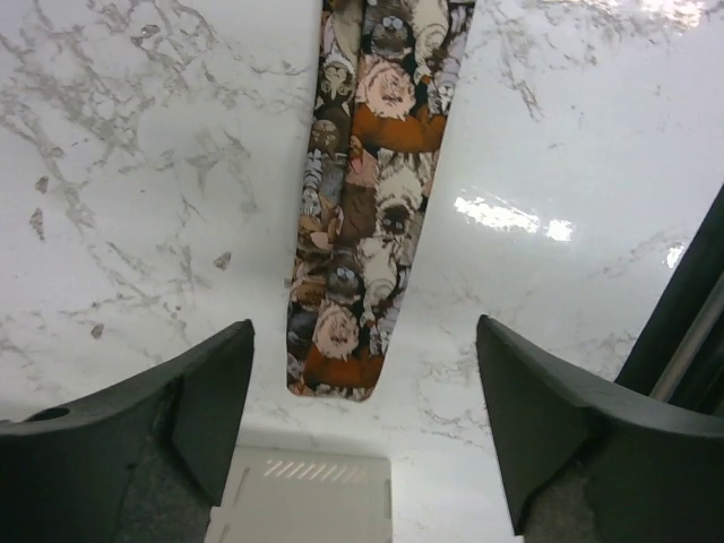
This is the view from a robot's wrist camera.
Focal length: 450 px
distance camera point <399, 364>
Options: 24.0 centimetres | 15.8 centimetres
24.0 centimetres

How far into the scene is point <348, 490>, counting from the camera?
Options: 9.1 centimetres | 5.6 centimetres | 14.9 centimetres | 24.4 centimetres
24.4 centimetres

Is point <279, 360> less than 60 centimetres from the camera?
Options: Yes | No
Yes

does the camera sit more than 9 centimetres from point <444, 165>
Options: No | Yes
Yes

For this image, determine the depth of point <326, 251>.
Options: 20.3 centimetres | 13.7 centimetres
20.3 centimetres

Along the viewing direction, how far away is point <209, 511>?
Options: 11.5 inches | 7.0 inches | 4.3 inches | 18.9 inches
4.3 inches

